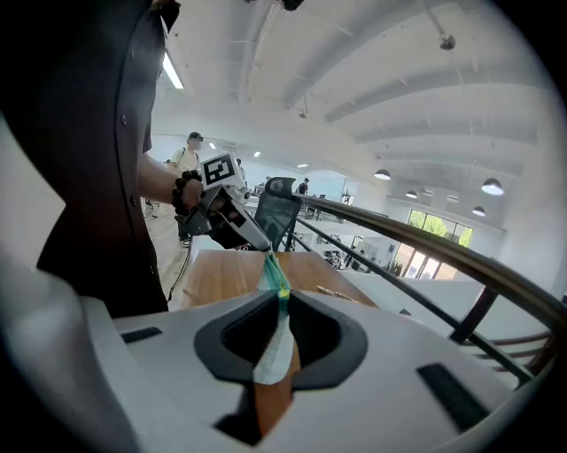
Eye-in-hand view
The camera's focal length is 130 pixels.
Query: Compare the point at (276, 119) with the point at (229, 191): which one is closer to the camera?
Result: point at (229, 191)
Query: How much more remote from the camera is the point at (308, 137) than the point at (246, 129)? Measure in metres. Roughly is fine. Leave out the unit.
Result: 0.5
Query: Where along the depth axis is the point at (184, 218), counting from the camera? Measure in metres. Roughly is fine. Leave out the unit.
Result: 0.2
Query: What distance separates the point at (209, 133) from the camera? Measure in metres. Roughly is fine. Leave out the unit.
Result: 3.2
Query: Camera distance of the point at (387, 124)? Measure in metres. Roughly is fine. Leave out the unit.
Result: 2.8
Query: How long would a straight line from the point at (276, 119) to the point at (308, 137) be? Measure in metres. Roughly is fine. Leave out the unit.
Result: 1.2
